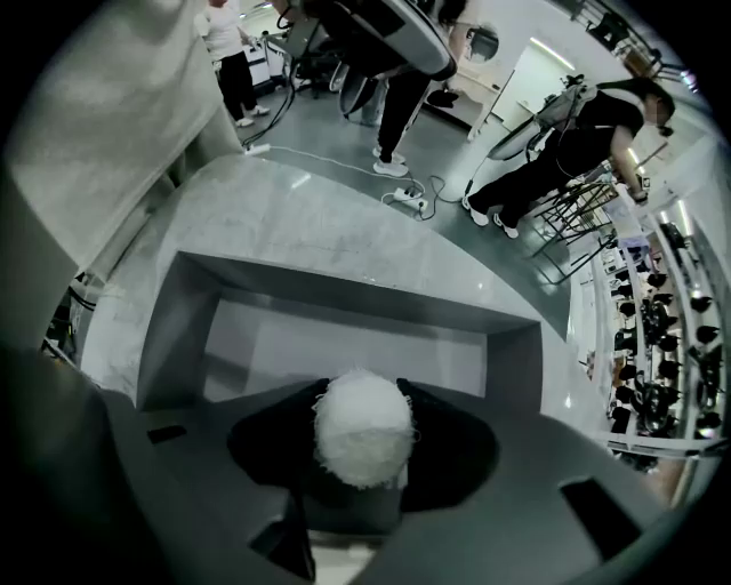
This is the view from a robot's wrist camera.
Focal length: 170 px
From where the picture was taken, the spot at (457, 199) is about 47.8 in away.
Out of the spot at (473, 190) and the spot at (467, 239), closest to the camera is the spot at (467, 239).
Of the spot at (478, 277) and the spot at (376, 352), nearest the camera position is the spot at (376, 352).
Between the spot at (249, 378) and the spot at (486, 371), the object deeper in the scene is the spot at (486, 371).
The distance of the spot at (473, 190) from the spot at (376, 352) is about 72.7 in.
